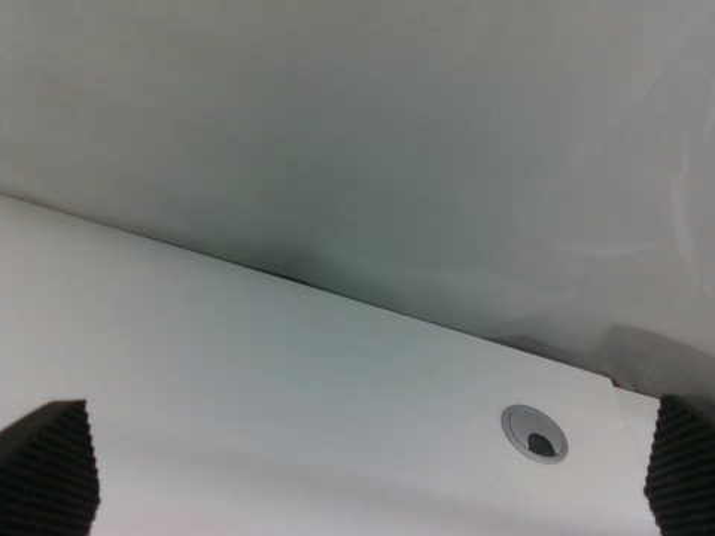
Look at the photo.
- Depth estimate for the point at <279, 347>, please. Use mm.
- That's 527 millimetres.
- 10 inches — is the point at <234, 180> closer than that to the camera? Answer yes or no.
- no
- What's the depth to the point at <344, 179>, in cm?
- About 56.1 centimetres from the camera.
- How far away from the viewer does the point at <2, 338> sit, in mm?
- The camera is 431 millimetres from the point at <2, 338>.
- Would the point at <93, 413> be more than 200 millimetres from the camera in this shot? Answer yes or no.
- yes
